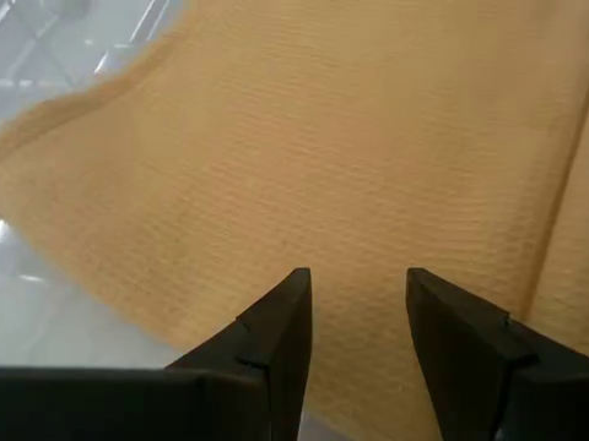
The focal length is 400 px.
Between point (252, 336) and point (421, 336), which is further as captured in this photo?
point (421, 336)

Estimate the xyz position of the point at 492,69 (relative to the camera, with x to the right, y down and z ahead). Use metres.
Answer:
(0.078, -0.060, 0.151)

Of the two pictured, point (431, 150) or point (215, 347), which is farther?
point (431, 150)

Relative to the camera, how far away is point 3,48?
24.9 cm

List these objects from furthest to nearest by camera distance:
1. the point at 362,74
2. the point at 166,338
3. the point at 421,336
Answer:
the point at 362,74 > the point at 166,338 > the point at 421,336

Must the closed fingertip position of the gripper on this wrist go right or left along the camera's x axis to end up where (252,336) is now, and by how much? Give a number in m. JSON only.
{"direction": "left", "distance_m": 0.025}

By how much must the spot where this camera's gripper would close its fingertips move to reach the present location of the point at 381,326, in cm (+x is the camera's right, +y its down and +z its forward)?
(0.7, 1.1, 0.6)

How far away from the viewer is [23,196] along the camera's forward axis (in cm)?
16.7

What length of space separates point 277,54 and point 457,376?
159mm

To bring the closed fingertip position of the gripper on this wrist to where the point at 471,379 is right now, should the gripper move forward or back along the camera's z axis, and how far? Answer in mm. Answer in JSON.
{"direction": "back", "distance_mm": 41}

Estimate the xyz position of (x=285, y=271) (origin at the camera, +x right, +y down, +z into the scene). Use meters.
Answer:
(-0.003, 0.017, 0.132)

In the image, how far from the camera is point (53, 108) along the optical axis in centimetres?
18.6

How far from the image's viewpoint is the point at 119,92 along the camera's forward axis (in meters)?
0.20

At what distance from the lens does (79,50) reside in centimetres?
23.1

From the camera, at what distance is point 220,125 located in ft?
0.57

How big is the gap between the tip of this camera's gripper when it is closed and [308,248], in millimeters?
31

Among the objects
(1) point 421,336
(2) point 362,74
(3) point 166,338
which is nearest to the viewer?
(1) point 421,336

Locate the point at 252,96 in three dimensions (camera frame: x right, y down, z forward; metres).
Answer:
(-0.018, -0.055, 0.177)

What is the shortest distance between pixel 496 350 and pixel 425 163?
0.09 meters

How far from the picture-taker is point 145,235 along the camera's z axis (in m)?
0.15

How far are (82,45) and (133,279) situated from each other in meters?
0.16

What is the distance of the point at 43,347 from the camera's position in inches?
5.73

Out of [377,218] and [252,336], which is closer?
[252,336]

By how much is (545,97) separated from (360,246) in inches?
3.45

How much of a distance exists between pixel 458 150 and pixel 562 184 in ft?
0.12

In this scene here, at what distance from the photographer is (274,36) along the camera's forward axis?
19.1 centimetres

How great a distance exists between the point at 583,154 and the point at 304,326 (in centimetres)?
10.4
